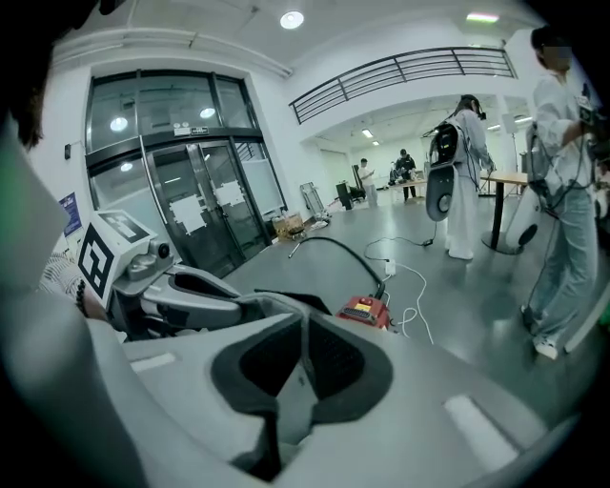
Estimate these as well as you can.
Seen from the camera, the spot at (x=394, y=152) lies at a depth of 18.4 ft.
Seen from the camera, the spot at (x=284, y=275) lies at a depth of 5.9 ft.
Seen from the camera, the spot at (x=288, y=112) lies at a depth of 10.5 ft.
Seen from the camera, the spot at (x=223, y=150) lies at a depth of 7.5 ft.
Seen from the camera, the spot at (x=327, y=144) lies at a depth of 16.3 ft.
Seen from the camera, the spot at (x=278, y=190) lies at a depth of 11.3 ft.
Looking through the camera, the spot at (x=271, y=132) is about 9.3 ft away.
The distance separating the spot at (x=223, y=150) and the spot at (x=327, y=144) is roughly 13.7 ft.
